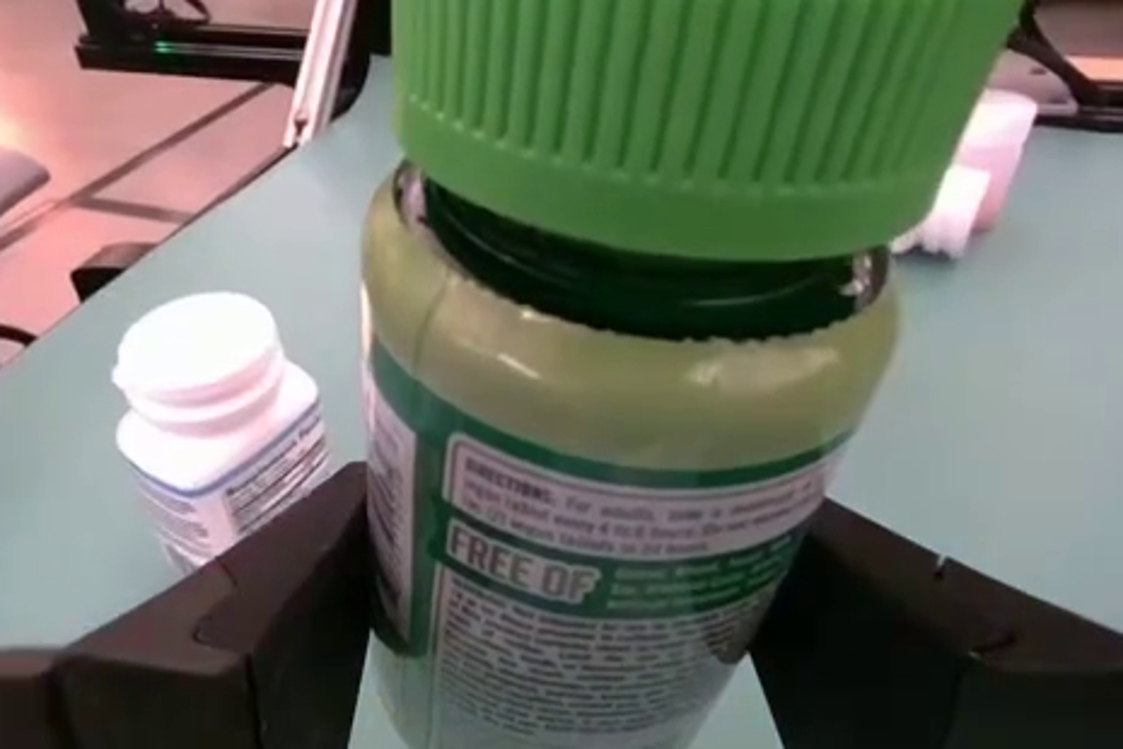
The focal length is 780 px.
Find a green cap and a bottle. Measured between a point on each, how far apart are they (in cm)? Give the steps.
Green cap: at (689, 83), depth: about 4.5 cm
Bottle: at (220, 436), depth: about 19.6 cm
Offset in the image plane: about 8.3 cm
Depth offset = 19.6 - 4.5 = 15.1 cm
Distance = sqrt(offset in the image plane^2 + depth offset^2) = sqrt(8.3^2 + 15.1^2) = 17.2 cm
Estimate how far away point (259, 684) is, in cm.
6.1
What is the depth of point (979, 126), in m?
0.361
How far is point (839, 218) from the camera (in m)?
0.050
